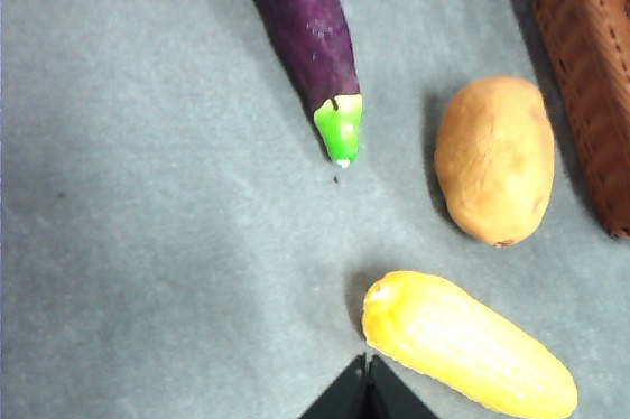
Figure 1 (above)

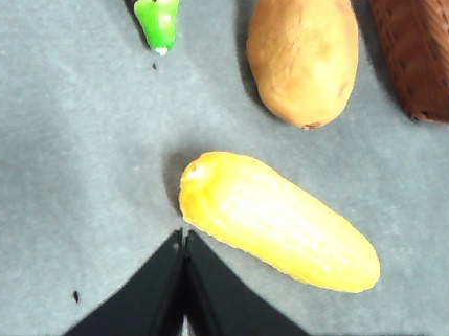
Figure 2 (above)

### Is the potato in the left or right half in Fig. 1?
Right

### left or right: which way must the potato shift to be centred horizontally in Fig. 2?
Left

